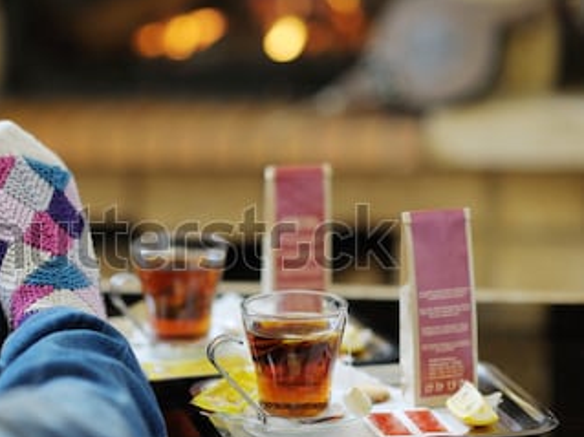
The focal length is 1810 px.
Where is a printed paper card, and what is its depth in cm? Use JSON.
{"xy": [436, 304], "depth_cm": 141.7}
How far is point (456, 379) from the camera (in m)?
1.422
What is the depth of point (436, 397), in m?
1.413
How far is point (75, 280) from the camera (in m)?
1.490
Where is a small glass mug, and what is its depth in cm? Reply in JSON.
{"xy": [290, 351], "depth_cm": 136.6}
